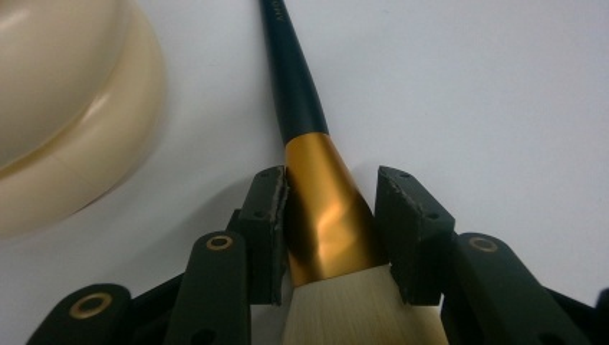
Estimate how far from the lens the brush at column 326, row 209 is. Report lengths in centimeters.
8.4cm
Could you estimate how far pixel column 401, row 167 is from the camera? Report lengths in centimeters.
12.4cm
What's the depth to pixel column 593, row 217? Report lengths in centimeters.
12.2cm
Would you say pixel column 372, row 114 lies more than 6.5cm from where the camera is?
yes
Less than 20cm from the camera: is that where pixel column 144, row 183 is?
yes
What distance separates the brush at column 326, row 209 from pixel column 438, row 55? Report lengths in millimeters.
107mm
